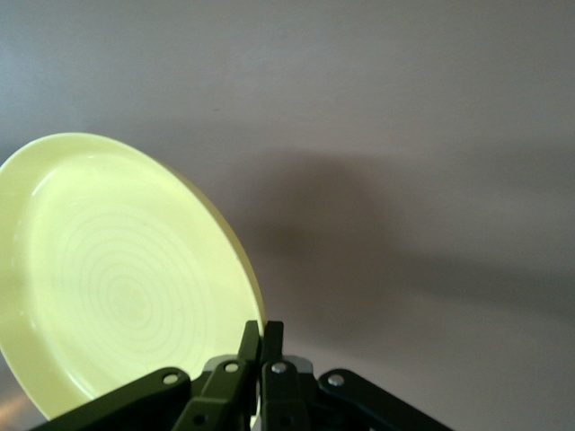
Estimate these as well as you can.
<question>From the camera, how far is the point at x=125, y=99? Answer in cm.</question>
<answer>35.7 cm</answer>
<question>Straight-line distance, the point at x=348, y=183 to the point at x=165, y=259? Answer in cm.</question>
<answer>16.7 cm</answer>
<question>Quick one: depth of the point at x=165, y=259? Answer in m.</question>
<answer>0.185 m</answer>
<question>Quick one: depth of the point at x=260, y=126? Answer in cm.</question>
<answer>30.8 cm</answer>
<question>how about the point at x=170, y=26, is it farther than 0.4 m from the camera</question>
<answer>no</answer>
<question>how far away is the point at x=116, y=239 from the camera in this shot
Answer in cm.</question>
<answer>19.3 cm</answer>
